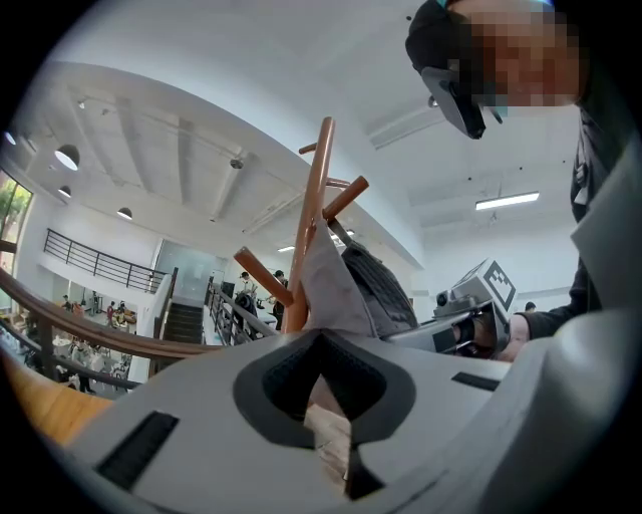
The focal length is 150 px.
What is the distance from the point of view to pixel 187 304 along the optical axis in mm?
4746

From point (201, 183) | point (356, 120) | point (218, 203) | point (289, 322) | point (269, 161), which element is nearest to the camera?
point (289, 322)

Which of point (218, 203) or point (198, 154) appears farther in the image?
point (218, 203)

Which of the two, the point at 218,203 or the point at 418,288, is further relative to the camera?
the point at 218,203

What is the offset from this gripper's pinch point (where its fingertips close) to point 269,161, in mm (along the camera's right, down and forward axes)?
(-378, -730, 851)

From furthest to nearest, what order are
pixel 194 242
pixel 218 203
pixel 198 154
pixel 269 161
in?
1. pixel 194 242
2. pixel 218 203
3. pixel 198 154
4. pixel 269 161

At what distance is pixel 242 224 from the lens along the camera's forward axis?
212.74 inches

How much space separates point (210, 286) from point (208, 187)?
3.257 meters

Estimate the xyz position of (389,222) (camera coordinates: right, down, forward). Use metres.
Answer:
(0.905, -0.431, 1.877)

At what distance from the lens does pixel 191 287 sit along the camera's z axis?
199.95 inches

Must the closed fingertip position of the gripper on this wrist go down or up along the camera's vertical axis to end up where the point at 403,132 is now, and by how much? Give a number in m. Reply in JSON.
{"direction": "up", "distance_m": 1.726}

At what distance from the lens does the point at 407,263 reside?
143.45 inches

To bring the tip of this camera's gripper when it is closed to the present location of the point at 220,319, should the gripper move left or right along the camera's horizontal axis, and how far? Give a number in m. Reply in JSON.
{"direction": "left", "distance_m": 1.975}

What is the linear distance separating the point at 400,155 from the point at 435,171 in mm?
747

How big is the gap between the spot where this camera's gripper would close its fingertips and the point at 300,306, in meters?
0.092

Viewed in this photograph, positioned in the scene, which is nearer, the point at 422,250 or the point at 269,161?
the point at 269,161

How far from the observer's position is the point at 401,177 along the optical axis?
2.392m

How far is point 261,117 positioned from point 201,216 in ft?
18.693

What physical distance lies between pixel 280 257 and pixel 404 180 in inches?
213.31

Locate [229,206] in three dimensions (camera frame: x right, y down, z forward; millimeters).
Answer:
(-2906, -1548, 4276)

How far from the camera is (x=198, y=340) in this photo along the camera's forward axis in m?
3.377

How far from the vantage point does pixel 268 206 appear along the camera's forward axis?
155.96 inches

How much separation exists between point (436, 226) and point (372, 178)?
260.3 centimetres

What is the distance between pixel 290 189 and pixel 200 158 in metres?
2.246

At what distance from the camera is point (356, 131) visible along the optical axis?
160.5 cm

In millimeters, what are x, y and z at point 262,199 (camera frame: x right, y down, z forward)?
(-1599, -1526, 3864)

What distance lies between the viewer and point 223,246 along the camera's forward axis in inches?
211.56
